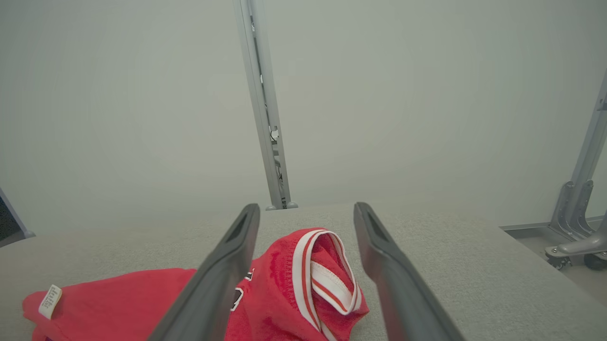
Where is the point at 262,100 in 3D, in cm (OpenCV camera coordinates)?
(-12.4, -26.3, 68.5)

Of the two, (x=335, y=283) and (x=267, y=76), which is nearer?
(x=335, y=283)

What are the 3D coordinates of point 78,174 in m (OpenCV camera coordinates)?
(-0.759, -0.051, 0.754)

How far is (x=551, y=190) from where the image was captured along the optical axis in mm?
762

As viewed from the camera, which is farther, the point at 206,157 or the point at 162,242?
the point at 206,157

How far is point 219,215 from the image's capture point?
0.505 m

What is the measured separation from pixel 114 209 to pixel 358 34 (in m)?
0.968

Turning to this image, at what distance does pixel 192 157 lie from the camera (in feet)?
2.419

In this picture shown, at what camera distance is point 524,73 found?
24.95 inches

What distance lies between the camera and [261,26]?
61.8 centimetres

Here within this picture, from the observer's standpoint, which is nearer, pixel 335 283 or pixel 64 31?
pixel 335 283

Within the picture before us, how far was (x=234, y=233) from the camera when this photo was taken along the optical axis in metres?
0.088

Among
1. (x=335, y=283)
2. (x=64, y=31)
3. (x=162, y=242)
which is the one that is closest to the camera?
(x=335, y=283)

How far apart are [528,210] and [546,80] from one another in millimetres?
433

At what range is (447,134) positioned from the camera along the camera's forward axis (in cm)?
70.7

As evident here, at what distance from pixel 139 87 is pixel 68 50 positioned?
216 mm

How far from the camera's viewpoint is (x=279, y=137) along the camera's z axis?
2.388 ft

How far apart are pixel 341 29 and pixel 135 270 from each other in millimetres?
709

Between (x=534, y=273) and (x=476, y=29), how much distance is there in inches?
25.67

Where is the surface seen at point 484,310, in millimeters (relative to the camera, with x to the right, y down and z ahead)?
(186, 126, 232)

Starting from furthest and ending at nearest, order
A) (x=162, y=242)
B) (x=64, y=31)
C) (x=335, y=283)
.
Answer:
(x=64, y=31) → (x=162, y=242) → (x=335, y=283)

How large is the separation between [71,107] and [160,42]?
1.162 ft

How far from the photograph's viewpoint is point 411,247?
0.334 m
